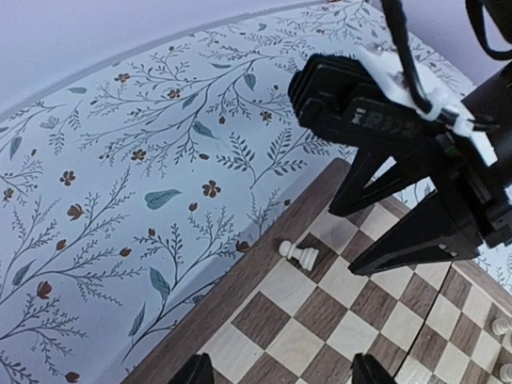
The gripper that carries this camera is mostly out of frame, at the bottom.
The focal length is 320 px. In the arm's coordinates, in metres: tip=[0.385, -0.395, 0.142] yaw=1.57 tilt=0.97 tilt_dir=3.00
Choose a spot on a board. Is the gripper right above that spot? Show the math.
Board: pixel (294, 325)
Where the gripper would land: (250, 371)
Gap right in the image ≈ 0.029 m
Gap up in the image ≈ 0.033 m
Image right, in the arm's axes = (cos(yaw), sin(yaw)) = (cos(1.57), sin(1.57)) = (0.001, 1.000)
Image up, in the arm's axes = (-sin(yaw), cos(yaw)) = (-1.000, 0.001)
Move = gap right * image right + gap up * image up = 0.029 * (0.001, 1.000) + 0.033 * (-1.000, 0.001) = (-0.033, 0.029) m
Goal = tip + move = (0.385, -0.395) + (-0.033, 0.029) = (0.352, -0.366) m
Length of the move = sqrt((-0.033)^2 + 0.029^2) = 0.044 m
Lined up (within 0.02 m)? 0.044 >= 0.02, so no
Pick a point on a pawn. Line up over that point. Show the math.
Pawn: pixel (306, 256)
Where the gripper would land: (250, 371)
Gap right in the image ≈ 0.038 m
Gap up in the image ≈ 0.082 m
Image right, in the arm's axes = (cos(yaw), sin(yaw)) = (cos(1.57), sin(1.57)) = (0.001, 1.000)
Image up, in the arm's axes = (-sin(yaw), cos(yaw)) = (-1.000, 0.001)
Move = gap right * image right + gap up * image up = 0.038 * (0.001, 1.000) + 0.082 * (-1.000, 0.001) = (-0.082, 0.038) m
Goal = tip + move = (0.385, -0.395) + (-0.082, 0.038) = (0.303, -0.357) m
Length of the move = sqrt((-0.082)^2 + 0.038^2) = 0.090 m
Lined up already (within 0.02 m)? 0.090 >= 0.02, so no
